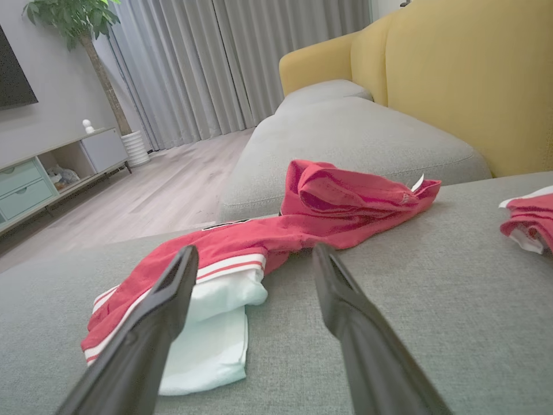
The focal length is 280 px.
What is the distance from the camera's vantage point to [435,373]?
16.2cm

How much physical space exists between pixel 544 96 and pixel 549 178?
180 millimetres

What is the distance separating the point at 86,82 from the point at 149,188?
5.622ft

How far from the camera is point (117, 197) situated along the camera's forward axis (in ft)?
7.129

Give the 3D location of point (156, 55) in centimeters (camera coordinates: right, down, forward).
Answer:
(-142.3, -180.5, 338.4)

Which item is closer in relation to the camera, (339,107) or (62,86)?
(339,107)

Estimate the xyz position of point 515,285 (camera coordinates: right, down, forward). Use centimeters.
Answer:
(17.0, 5.6, 20.8)

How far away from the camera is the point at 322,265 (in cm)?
9.5

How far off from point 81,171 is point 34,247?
3.457 ft

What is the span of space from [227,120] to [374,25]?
2.285m

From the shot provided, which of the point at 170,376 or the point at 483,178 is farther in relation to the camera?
the point at 483,178

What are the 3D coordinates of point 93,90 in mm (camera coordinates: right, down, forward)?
(-1972, -1267, 2965)

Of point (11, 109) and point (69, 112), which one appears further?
point (69, 112)

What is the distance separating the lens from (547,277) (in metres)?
0.209

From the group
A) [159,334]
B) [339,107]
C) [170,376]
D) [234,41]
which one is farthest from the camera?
[234,41]

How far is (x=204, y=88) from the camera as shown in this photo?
348.9cm

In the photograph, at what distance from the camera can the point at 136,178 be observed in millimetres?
2593

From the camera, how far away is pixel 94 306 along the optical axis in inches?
10.38

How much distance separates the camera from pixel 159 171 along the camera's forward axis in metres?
2.625

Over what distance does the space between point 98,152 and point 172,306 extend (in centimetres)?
293.2

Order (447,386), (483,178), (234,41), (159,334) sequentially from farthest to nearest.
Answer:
(234,41) → (483,178) → (447,386) → (159,334)

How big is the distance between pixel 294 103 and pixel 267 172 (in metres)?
1.346

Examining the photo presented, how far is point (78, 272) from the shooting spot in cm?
38.1
